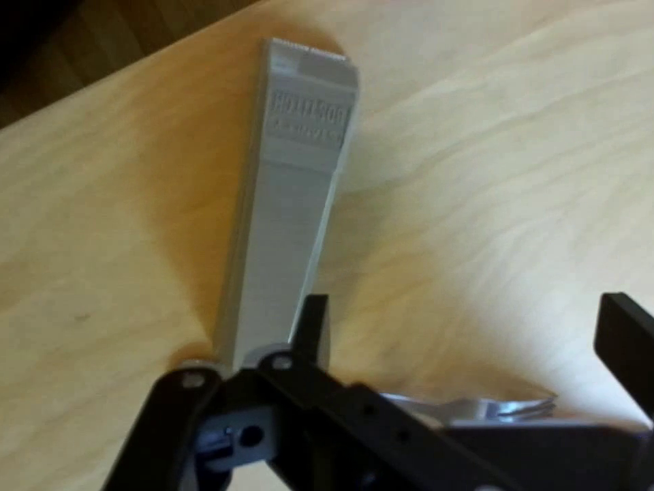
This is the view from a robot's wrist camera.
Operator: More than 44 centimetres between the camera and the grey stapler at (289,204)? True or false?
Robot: False.
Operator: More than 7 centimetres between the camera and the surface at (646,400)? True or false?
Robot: True.
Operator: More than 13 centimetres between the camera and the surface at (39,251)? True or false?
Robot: True.
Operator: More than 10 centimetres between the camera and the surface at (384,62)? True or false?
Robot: True.
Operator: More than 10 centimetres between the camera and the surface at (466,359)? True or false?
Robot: True.
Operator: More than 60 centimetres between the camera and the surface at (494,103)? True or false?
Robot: False.
